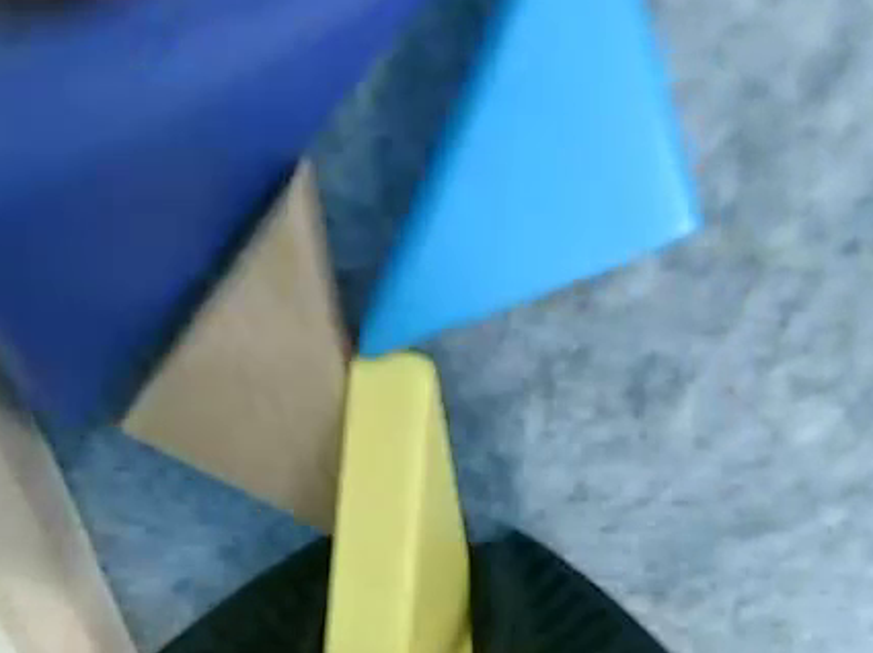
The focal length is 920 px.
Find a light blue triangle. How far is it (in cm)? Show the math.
Position in the image: (559, 132)
Edges: (460, 107), (696, 208)
Span in the image = √((696 − 460)² + (208 − 107)²) = 257 px
Real span ≈ 2.3 cm
Depth = focal length × real span / span in the image = 920 × 2.3 / 257 = 8.2 cm
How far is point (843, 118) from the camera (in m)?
0.09
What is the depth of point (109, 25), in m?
0.07
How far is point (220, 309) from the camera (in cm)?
8.9
